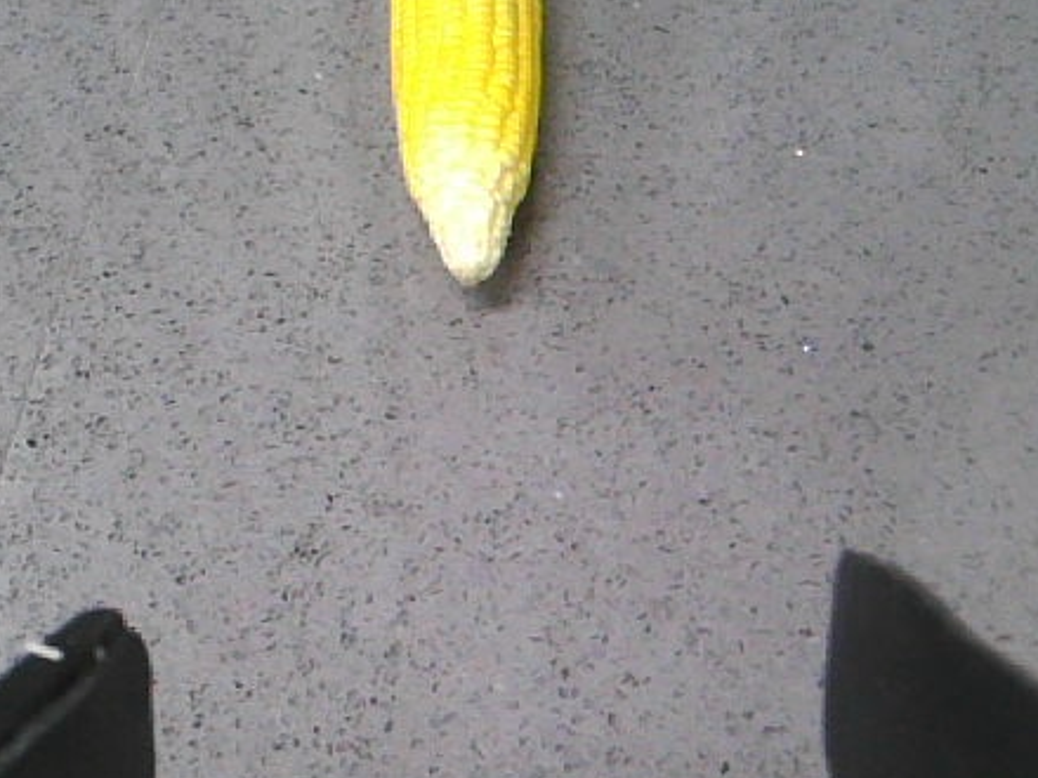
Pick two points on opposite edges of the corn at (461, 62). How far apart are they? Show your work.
Actual span ~ 4.6 cm
Opposite edges: (392, 62), (541, 62)
Span in pixels = 541 - 392 = 149 px
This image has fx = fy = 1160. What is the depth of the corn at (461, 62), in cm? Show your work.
Depth = focal length * actual span / span in pixels = 1160 * 4.6 / 149 = 35.8 cm
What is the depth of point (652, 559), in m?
0.295
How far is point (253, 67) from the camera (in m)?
0.408
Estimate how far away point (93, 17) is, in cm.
42.5
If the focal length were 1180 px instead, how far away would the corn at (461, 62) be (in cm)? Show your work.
Depth = focal length * actual span / span in pixels = 1180 * 4.6 / 149 = 36.4 cm
